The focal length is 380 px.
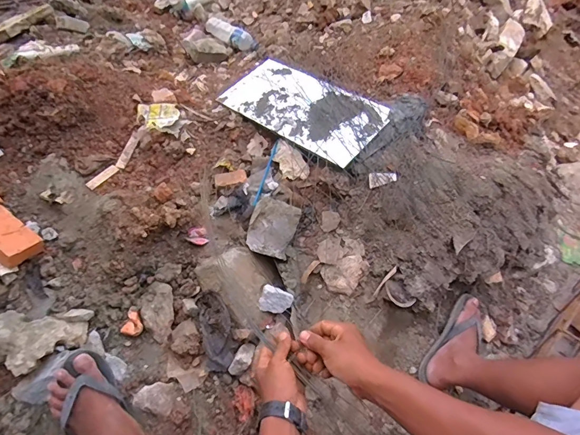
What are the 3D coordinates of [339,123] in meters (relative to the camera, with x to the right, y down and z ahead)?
(0.139, -0.261, 1.060)

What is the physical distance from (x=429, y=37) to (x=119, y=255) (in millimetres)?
1256

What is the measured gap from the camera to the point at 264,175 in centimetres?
102.2

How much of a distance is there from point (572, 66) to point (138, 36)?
88.00 inches

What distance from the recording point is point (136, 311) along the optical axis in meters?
0.851

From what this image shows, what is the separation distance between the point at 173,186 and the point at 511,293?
40.76 inches

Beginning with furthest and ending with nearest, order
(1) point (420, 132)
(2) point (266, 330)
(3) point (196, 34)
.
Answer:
1. (3) point (196, 34)
2. (1) point (420, 132)
3. (2) point (266, 330)

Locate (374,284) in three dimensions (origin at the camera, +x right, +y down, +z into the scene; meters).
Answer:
(0.205, 0.164, 0.924)

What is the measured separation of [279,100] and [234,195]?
37.0cm

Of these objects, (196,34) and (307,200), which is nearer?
(307,200)

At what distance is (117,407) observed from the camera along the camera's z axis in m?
0.714

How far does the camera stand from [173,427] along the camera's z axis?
0.787 meters

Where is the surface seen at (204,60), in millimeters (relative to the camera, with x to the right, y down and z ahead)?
(-351, -641, 1557)

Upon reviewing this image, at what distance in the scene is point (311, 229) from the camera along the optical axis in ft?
3.269

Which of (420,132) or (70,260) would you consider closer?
(70,260)

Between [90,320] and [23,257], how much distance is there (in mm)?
218

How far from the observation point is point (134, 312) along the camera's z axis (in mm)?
849

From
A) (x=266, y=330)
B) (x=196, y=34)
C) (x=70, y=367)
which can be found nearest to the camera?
(x=70, y=367)

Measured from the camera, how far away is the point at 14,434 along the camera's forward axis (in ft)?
2.470

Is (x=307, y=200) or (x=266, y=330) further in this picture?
(x=307, y=200)

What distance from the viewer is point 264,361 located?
1.974 feet

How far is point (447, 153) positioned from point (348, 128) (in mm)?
267

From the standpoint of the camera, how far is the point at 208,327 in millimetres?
848
